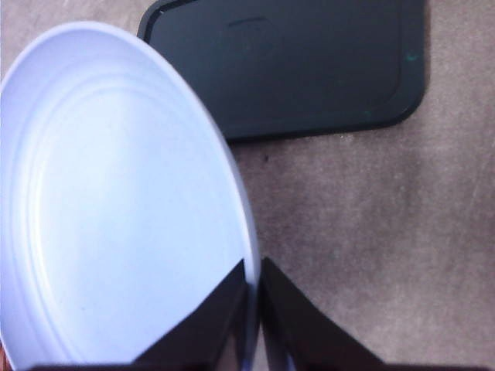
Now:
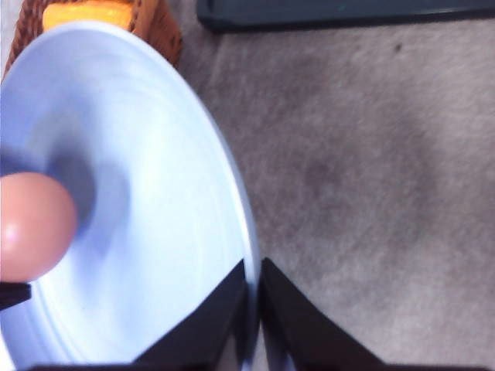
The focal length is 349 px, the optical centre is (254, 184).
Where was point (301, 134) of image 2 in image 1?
hidden
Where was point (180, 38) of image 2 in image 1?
hidden
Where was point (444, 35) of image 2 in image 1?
[294, 149]
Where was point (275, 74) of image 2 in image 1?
hidden
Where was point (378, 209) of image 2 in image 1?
hidden
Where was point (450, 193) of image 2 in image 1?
[312, 272]
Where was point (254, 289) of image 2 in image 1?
on the gripper
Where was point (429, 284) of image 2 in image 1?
hidden
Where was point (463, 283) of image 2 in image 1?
hidden
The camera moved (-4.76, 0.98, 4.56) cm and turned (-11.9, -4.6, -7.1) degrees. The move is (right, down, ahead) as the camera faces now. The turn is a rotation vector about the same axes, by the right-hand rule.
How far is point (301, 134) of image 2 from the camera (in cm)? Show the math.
In image 1: hidden, so can't triangulate
Estimated depth ~ 22.3 cm
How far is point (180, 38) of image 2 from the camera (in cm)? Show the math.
In image 1: hidden, so can't triangulate
Estimated depth ~ 29.6 cm
